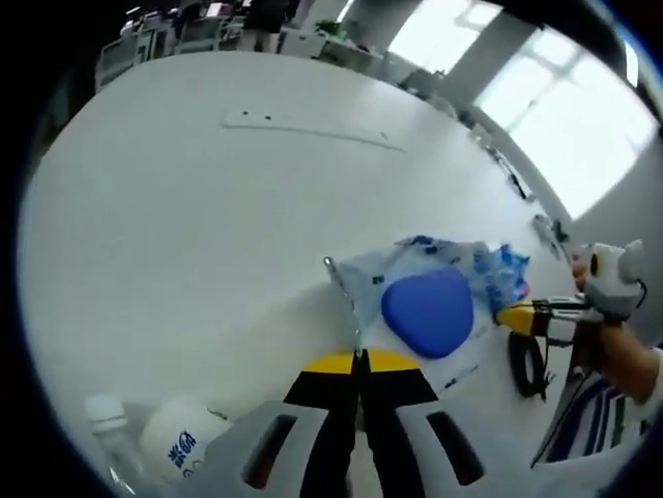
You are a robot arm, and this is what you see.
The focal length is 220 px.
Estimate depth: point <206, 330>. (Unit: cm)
10.7
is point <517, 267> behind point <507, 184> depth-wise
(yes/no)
No.
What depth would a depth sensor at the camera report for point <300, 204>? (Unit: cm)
18.7
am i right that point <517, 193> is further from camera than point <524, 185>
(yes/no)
No.
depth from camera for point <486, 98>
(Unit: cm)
167.5
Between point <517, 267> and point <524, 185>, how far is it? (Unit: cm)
138.6
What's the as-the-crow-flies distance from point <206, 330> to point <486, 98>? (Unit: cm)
290.9
